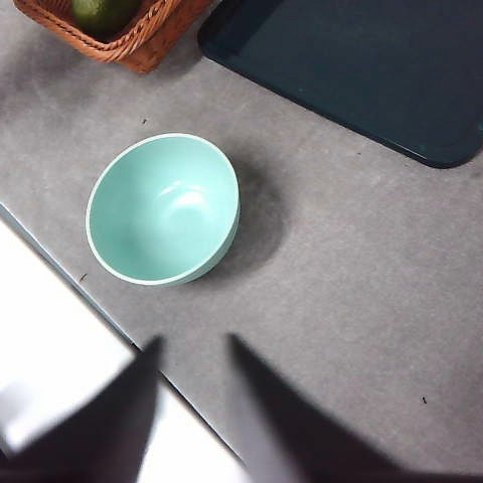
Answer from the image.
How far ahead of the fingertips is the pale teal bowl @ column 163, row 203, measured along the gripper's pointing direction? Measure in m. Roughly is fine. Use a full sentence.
Along the tool axis, the pale teal bowl @ column 163, row 203 sits beyond the tool tip by 0.27 metres.
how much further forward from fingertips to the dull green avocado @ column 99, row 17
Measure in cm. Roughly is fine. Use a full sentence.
The gripper's remaining advance to be level with the dull green avocado @ column 99, row 17 is 41 centimetres.
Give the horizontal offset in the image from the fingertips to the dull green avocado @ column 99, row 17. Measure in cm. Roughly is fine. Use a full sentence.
Lining my fingers up with the dull green avocado @ column 99, row 17 takes a sideways move of 9 centimetres left.
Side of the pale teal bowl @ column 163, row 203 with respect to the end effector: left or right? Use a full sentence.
For alignment with the pale teal bowl @ column 163, row 203, the direction of travel is left.
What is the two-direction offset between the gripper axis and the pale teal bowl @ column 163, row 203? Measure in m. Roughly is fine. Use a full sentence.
The sideways and vertical offset from the gripper's axis to the pale teal bowl @ column 163, row 203 is 0.03 metres left and 0.04 metres down.
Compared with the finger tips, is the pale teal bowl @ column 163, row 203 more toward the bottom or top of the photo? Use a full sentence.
The pale teal bowl @ column 163, row 203 is nearer the top of the photo than the finger tips.
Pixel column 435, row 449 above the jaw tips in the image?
No.
